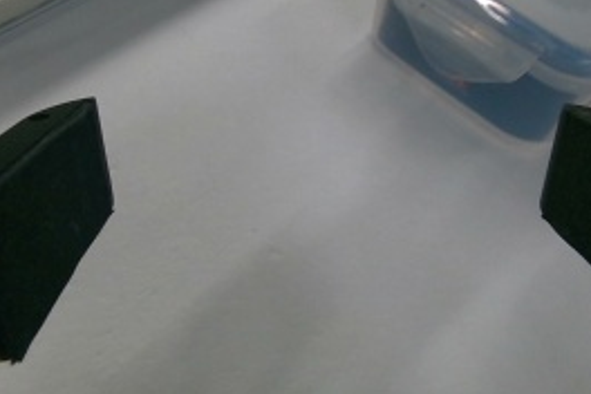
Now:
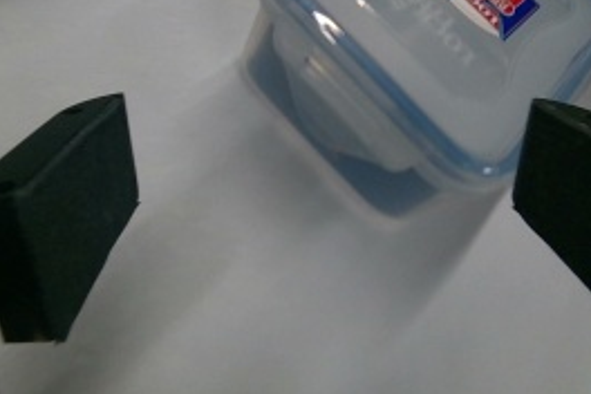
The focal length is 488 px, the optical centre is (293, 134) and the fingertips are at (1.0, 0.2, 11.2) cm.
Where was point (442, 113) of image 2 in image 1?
[553, 22]
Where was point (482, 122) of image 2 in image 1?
out of view
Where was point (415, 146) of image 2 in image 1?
[527, 51]
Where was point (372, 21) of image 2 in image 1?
out of view
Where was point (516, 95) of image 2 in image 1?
out of view
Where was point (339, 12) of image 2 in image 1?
out of view
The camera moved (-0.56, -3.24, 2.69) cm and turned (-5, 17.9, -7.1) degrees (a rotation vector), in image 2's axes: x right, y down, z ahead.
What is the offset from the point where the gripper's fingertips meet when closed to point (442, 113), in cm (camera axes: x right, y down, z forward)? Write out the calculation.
Match in image 1: (553, 22)
Lens distortion: small
Corrected for the turn = (553, 22) rotated by (5, -17.9, 7.1) degrees = (397, 12)
Shift in y = 12 - 113 = -101 px
Pixels from centre = 12 - 134 = -122 px
Depth = (focal length * move down - pixels from centre * move ahead) / shift = (488 * (-3.24) - (-122) * 2.69) / (-101) = (-1581.12 - (-328.18)) / (-101) = -1252.94 / (-101) = 12.4 cm
Right of the camera = (x - centre x) * depth / focal length = (442 - 293) * 12.4 / 488 = 3.8 cm
Down from the camera = (y - centre y) * depth / focal length = (113 - 134) * 12.4 / 488 = -0.5 cm
Offset = (right, down, depth) - fingertips = (3.8, -0.5, 12.4) - (1.0, 0.2, 11.2) = (2.8, -0.7, 1.2) cm
Between the fingers? maybe
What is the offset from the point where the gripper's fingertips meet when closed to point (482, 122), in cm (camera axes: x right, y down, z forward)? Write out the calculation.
Match in image 1: out of view, so can't triangulate
Depth by eye ~ 12.7 cm
Right of the camera = (x - centre x) * depth / focal length = (482 - 293) * 12.7 / 488 = 4.9 cm
Down from the camera = (y - centre y) * depth / focal length = (122 - 134) * 12.7 / 488 = -0.3 cm
Offset = (right, down, depth) - fingertips = (4.9, -0.3, 12.7) - (1.0, 0.2, 11.2) = (3.9, -0.5, 1.5) cm
Between the fingers? no
